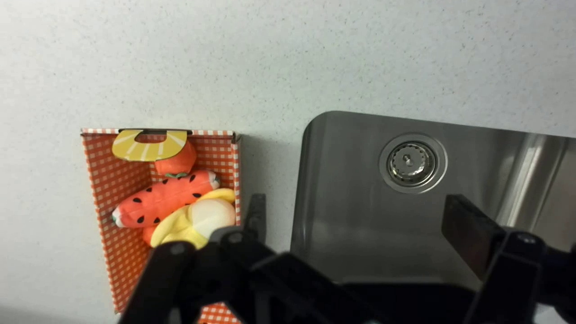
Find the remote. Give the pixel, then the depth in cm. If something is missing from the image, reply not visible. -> not visible
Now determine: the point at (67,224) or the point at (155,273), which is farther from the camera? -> point at (67,224)
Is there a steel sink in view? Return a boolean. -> true
